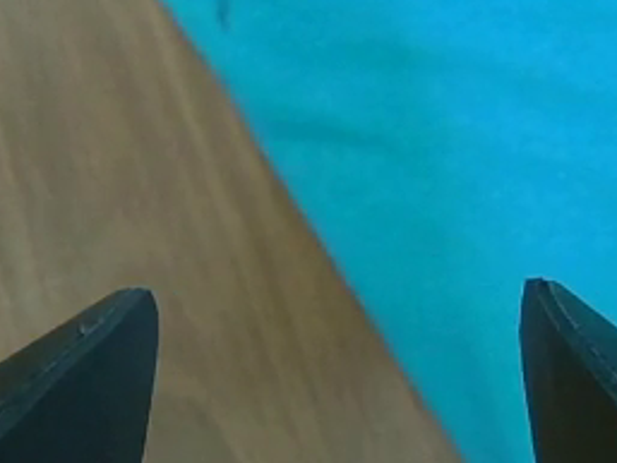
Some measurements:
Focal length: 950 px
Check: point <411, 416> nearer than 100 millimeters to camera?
No.
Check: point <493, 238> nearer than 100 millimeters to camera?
No.
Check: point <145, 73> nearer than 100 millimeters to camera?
No.
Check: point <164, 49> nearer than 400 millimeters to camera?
Yes.
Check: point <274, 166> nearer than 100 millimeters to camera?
No.
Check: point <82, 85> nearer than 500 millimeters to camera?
Yes.
